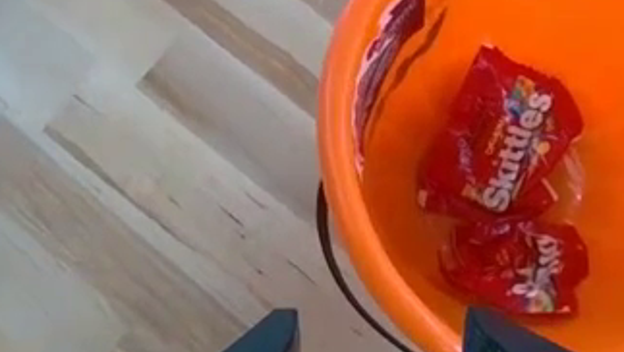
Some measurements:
Question: need distance the surface at (561, 316) to the surface at (273, 76)
[cm]
Answer: ~17.9 cm

Question: depth from camera for the surface at (244, 136)
[cm]
Answer: ~32.0 cm

Question: what is distance between the surface at (576, 149) and the surface at (551, 254)
[cm]
Answer: ~5.8 cm

Question: Where along the depth axis is the surface at (551, 254), counting from the camera (cm)?
Answer: ~27.3 cm

Question: please estimate depth for the surface at (273, 76)
[cm]
Answer: ~32.5 cm

